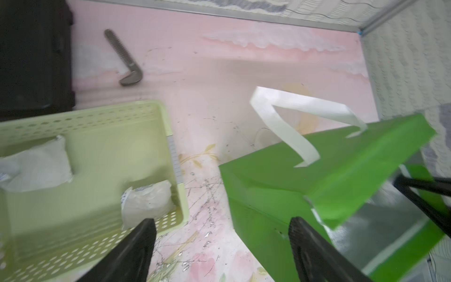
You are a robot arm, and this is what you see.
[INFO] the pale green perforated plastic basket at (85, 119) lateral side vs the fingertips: Left.
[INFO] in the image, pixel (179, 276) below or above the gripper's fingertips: Below.
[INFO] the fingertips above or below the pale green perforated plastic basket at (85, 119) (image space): Below.
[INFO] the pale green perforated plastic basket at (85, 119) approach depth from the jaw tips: 8in.
